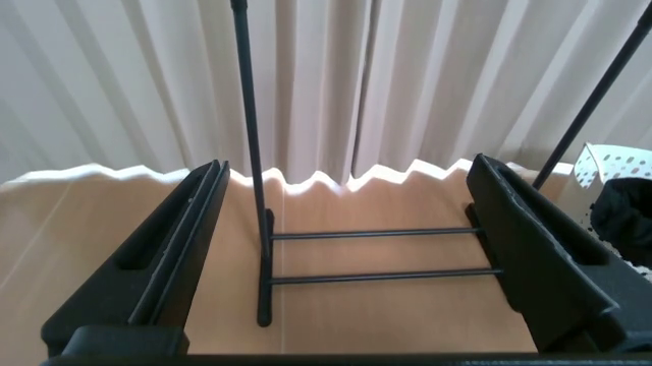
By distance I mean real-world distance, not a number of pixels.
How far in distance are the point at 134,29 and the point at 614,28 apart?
4.606ft

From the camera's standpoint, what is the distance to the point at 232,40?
3.018ft

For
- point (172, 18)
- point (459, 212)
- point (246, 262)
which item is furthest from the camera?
point (459, 212)

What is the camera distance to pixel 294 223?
3.862ft

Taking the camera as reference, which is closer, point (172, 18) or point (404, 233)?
point (172, 18)

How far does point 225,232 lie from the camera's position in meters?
1.137

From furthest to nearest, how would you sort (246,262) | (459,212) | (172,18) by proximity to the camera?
(459,212) > (246,262) > (172,18)

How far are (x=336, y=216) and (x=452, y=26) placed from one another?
716 mm

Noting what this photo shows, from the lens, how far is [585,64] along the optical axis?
3.559 feet

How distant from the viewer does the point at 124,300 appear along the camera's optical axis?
117mm

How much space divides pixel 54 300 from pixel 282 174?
31.21 inches

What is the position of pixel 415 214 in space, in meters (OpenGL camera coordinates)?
(0.342, -0.119, -1.226)

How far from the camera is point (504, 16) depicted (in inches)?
36.98

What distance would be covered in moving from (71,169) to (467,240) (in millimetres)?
1503

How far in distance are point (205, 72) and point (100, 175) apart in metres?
0.685

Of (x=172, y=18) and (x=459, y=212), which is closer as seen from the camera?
(x=172, y=18)

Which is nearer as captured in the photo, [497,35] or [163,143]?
[497,35]

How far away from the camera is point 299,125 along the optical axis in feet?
3.666

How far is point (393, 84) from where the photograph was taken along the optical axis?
1.107 m

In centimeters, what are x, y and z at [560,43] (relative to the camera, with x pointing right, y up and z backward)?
(73.4, 42.8, -101.0)

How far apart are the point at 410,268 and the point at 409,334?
21.2 centimetres

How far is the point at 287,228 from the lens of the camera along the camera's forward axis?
1.157 meters

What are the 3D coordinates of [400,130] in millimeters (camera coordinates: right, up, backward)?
(285, 188, -1209)
